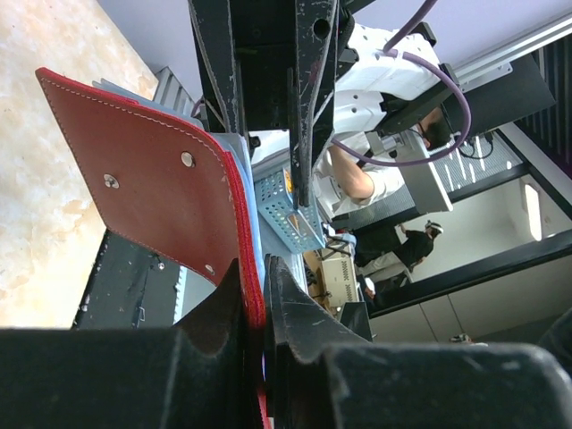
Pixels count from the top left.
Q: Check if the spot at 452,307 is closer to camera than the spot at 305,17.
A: No
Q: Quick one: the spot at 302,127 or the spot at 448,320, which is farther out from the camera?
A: Looks like the spot at 448,320.
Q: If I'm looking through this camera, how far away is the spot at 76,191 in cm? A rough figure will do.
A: Somewhere near 38 centimeters.
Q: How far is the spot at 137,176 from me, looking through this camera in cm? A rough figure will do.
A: Estimated at 16 centimeters.
